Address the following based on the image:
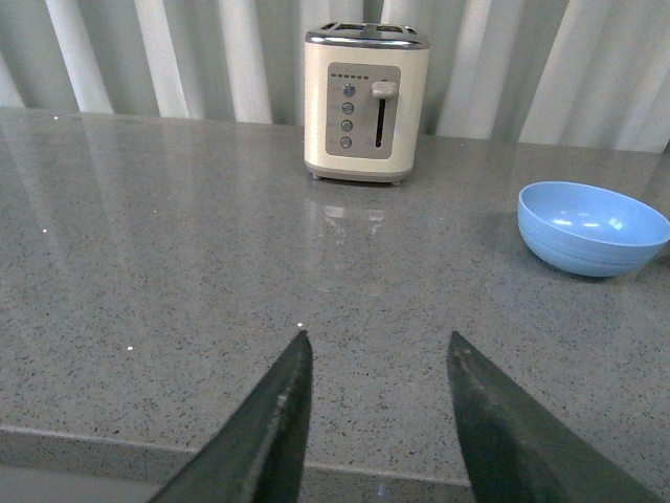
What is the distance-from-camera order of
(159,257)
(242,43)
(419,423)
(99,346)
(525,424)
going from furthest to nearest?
(242,43) > (159,257) > (99,346) > (419,423) > (525,424)

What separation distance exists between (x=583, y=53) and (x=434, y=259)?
21.71 inches

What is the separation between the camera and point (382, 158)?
0.531m

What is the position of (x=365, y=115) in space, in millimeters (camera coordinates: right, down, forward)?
(38, -171, 503)

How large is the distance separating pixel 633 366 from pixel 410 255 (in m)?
0.204

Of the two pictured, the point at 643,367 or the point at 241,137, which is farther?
the point at 241,137

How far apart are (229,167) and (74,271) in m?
0.293

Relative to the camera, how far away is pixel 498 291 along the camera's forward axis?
375 millimetres

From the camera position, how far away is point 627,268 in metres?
0.364

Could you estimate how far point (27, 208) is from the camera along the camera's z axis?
0.483m

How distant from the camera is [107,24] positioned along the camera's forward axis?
2.504 feet

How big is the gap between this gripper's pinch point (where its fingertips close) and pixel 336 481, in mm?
168

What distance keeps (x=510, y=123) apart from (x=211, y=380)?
738 mm

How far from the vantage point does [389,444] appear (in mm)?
244

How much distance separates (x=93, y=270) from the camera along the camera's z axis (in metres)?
0.381

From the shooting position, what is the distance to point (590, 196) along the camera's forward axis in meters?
0.444

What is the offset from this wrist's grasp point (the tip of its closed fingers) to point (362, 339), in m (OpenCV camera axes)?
(0.013, 0.040, 0.216)

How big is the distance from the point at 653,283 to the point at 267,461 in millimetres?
458

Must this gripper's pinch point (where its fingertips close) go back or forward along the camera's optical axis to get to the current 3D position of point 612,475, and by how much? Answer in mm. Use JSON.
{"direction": "back", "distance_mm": 42}

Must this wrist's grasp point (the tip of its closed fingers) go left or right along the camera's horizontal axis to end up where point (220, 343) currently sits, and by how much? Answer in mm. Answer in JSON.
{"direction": "left", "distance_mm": 93}

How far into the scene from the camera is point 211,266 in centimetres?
39.2

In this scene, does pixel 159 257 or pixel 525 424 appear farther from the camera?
pixel 159 257

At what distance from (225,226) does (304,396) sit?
15.55 inches

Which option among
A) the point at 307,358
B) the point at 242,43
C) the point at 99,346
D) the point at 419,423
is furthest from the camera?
the point at 242,43

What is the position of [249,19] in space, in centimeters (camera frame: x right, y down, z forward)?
(-14.6, -41.0, 71.5)

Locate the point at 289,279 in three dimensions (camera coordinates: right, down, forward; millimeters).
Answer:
(-41, 20, 380)

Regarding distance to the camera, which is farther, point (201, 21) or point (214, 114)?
point (214, 114)
